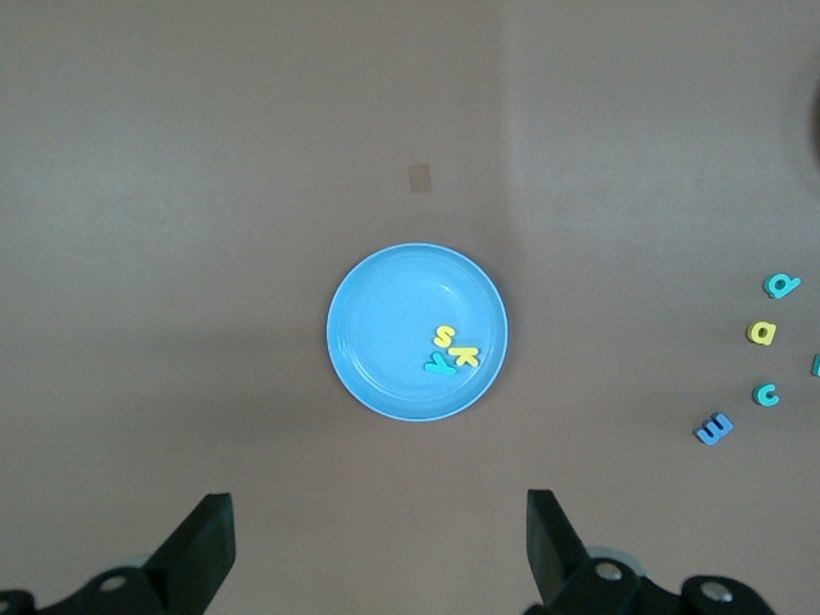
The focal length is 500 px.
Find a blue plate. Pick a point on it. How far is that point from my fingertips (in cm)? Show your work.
Where the fingertips would meet: at (382, 500), depth ≈ 16.4 cm
Blue plate: at (408, 291), depth ≈ 55.4 cm
Forward = object depth - fingertip depth = 55.4 - 16.4 = 39.0 cm
Right of the fingertips ≈ 0.4 cm
Down from the fingertips ≈ -8.6 cm
Distance = sqrt(forward^2 + right^2 + down^2) = sqrt(39.0^2 + 0.4^2 + (-8.6)^2) = 39.9 cm
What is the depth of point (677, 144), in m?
0.530
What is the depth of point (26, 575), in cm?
61.7
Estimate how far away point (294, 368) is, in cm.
57.4
